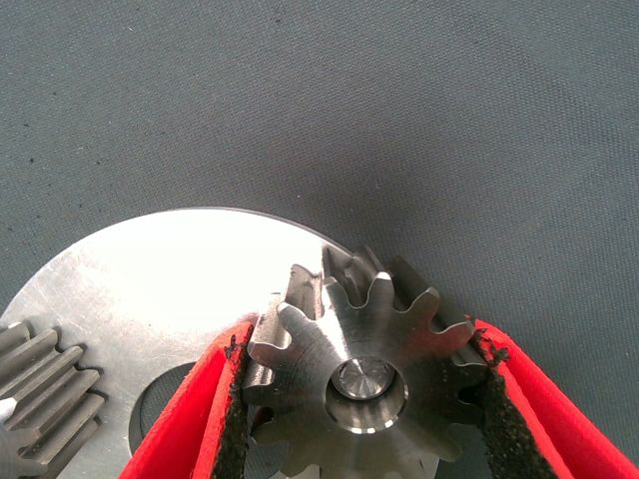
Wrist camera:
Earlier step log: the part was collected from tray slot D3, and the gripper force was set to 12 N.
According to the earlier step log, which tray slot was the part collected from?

The part was collected from tray slot D3.

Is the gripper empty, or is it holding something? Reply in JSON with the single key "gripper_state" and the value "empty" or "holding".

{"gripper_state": "holding"}

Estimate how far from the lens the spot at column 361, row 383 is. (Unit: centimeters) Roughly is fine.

around 8 cm

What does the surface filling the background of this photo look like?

It is a dark grey surface with a fine, fabric-like texture.

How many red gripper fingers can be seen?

Two red fingers

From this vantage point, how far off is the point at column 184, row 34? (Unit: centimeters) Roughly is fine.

around 9 cm

